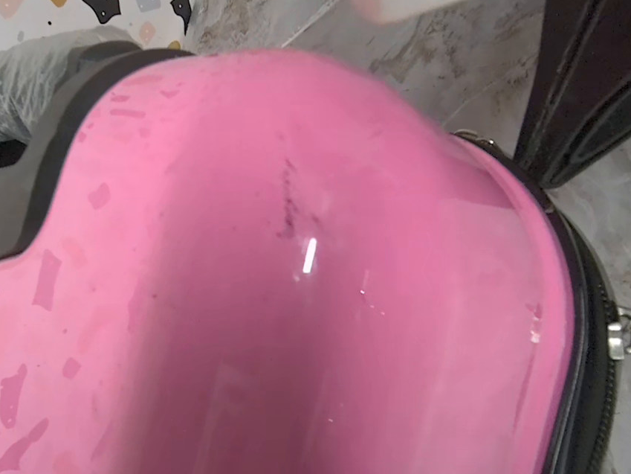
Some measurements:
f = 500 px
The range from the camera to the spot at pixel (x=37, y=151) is 123 millimetres.
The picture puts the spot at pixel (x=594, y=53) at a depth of 135 millimetres.
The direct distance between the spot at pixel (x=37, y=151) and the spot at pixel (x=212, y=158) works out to 55 millimetres.
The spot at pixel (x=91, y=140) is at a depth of 120 millimetres.
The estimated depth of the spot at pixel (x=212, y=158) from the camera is 105 millimetres.
